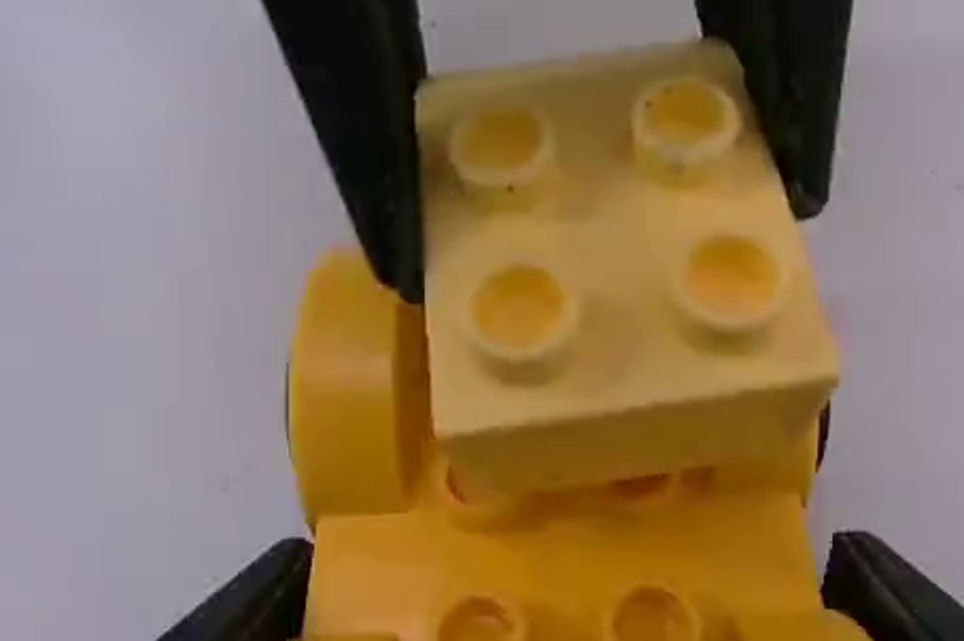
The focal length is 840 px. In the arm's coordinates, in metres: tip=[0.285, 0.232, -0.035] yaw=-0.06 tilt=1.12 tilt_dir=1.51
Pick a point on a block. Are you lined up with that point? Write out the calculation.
Block: pixel (621, 260)
Going straight down, the gripper lands at: (586, 584)
Error right in the image ≈ 0.003 m
Error up in the image ≈ 0.013 m
Image right, in the arm's axes = (cos(yaw), sin(yaw)) = (cos(-0.06), sin(-0.06)) = (0.998, -0.060)
Image up, in the arm's axes = (-sin(yaw), cos(yaw)) = (0.060, 0.998)
Move = error right × image right + error up × image up = 0.003 × (0.998, -0.060) + 0.013 × (0.060, 0.998) = (0.004, 0.013) m
Goal = tip + move = (0.285, 0.232) + (0.004, 0.013) = (0.289, 0.245) m
Length of the move = √(0.004² + 0.013²) = 0.014 m
Lined up (within 0.02 m)? 0.014 < 0.02, so yes
